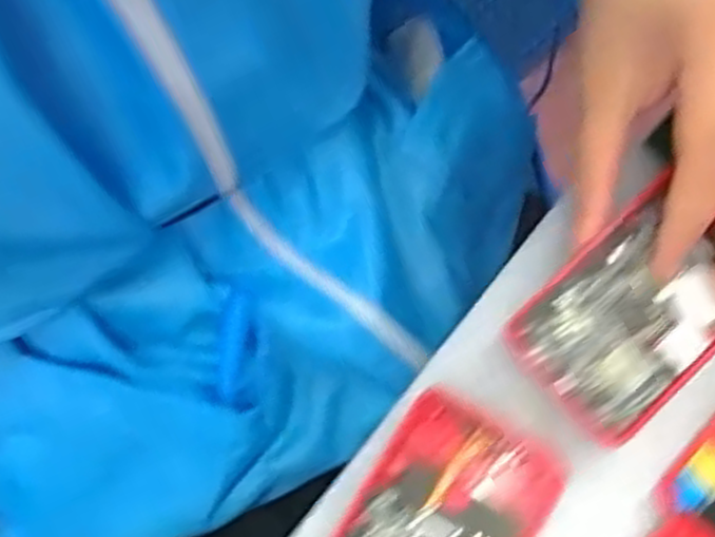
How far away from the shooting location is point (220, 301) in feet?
1.287

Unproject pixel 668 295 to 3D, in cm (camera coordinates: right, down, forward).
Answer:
(11.5, 1.0, 30.6)

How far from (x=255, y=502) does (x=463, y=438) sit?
0.562ft

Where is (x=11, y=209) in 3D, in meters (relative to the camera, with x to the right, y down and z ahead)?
(-0.102, -0.016, 0.269)

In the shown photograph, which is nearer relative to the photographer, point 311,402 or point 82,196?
point 82,196

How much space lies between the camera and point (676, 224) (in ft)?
0.979

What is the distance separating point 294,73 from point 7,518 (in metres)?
0.277

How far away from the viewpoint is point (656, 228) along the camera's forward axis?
304mm

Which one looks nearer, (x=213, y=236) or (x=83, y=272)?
(x=83, y=272)

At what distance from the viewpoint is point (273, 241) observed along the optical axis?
1.343ft

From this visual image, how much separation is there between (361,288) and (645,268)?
14.5cm

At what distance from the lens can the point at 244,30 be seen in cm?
28.3

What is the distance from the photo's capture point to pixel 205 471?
1.310 ft

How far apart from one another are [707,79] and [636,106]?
27 mm

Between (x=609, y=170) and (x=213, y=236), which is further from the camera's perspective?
(x=213, y=236)

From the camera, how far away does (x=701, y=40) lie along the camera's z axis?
29.3 centimetres

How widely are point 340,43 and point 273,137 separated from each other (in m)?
0.040

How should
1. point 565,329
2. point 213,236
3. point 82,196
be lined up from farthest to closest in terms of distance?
1. point 213,236
2. point 565,329
3. point 82,196

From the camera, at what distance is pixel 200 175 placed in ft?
0.977

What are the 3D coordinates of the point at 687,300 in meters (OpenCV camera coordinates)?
(0.122, 0.012, 0.305)

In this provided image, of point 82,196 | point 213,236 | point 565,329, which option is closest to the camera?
point 82,196

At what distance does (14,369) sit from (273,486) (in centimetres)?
13.3

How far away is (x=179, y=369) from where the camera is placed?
395 millimetres
